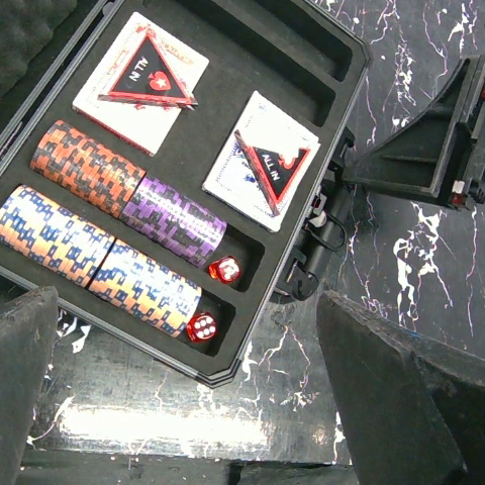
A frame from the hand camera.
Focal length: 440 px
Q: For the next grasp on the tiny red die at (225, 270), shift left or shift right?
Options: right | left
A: right
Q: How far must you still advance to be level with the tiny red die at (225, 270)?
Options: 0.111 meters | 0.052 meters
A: 0.111 meters
